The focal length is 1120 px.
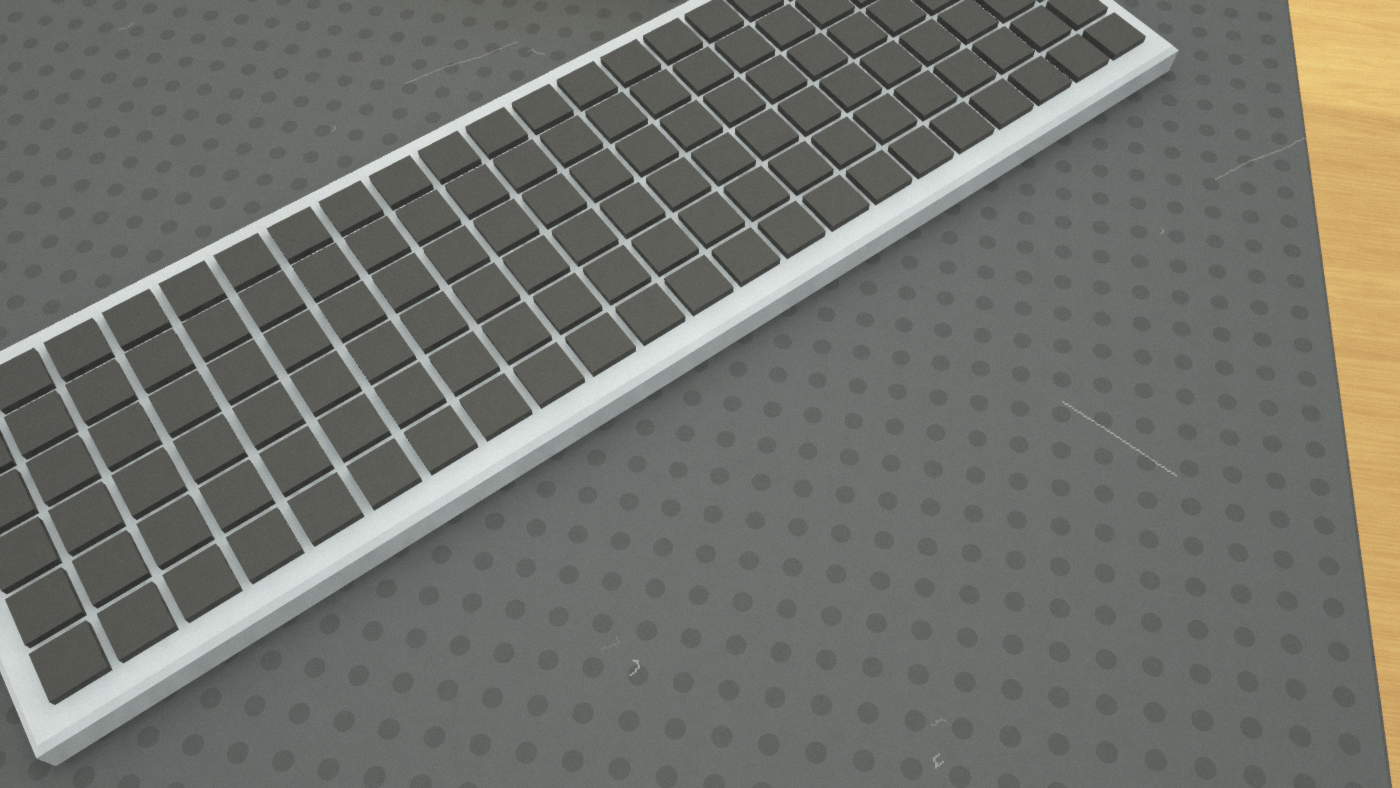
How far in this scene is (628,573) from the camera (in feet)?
1.08

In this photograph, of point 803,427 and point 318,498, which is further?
point 803,427

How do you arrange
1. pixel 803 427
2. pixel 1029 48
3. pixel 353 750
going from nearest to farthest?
pixel 353 750 < pixel 803 427 < pixel 1029 48

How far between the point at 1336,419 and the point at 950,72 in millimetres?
174

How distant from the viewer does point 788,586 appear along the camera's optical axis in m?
0.33

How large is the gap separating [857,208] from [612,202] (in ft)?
0.27

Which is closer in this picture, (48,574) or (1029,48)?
(48,574)

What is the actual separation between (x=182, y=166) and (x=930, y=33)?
27.9 cm

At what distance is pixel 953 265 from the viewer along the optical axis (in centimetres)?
38.3

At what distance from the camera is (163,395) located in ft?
1.12

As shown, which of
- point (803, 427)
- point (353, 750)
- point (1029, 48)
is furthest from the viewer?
point (1029, 48)

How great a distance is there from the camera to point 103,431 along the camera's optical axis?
335 mm

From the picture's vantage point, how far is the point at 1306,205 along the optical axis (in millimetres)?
395

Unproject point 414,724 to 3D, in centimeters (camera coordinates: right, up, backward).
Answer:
(-7.9, -9.1, -30.8)

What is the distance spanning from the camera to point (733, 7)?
16.80 inches

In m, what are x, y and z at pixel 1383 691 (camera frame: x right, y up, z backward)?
(0.629, -0.274, -1.030)

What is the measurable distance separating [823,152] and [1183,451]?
0.15 m

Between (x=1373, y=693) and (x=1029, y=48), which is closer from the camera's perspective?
(x=1373, y=693)

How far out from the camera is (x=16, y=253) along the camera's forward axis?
38.9 cm

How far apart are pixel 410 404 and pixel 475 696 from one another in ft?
0.29

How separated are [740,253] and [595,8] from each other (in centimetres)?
14.6

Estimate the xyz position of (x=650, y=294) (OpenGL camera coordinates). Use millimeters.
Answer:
(-16, 32, -358)

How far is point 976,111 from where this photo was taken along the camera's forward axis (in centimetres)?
39.9
